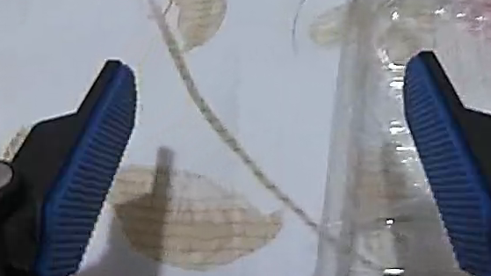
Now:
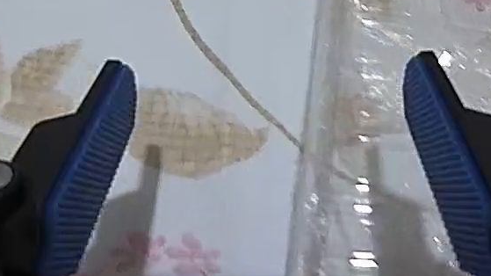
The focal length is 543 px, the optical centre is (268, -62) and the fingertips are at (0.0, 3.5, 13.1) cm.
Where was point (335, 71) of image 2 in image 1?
[359, 141]
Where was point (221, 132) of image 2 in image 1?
[232, 217]
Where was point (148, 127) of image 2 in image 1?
[150, 212]
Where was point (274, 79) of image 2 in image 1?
[290, 153]
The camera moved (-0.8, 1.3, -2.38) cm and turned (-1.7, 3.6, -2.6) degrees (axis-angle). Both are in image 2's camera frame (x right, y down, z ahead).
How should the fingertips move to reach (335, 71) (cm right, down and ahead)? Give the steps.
Match in image 1: (359, 141)
Lens distortion: too large to triangulate
Depth ≈ 18.8 cm
Right of the camera = (x − centre x) × depth ÷ focal length = (335 − 268) × 18.8 ÷ 543 = 2.3 cm
Down from the camera = (y − centre y) × depth ÷ focal length = (71 − (-62)) × 18.8 ÷ 543 = 4.6 cm
Offset = (right, down, depth) − fingertips = (2.3, 4.6, 18.8) − (0.0, 3.5, 13.1) = (2.3, 1.1, 5.7) cm
If I closed now, would that point be between the fingertips? no
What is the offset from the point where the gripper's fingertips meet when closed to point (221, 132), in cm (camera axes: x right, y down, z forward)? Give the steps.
Match in image 1: (232, 217)
Lens distortion: too large to triangulate
Depth ≈ 16.7 cm
Right of the camera ≈ -1.5 cm
Down from the camera ≈ 6.3 cm
Offset = (right, down, depth) − fingertips = (-1.5, 6.3, 16.7) − (0.0, 3.5, 13.1) = (-1.5, 2.8, 3.6) cm
If I closed now, would that point be between the fingertips? no
